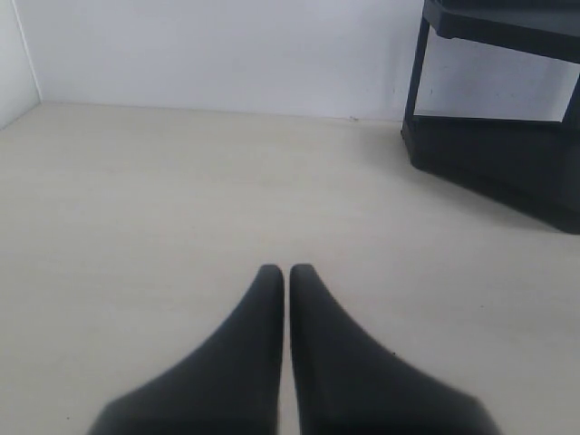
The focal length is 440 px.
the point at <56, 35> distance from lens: 0.666m
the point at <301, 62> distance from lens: 0.651m
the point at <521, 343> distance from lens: 0.334m
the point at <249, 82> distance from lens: 0.674m
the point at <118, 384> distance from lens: 0.304m
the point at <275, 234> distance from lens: 0.443m
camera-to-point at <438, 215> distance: 0.472m
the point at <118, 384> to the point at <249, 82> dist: 0.480m
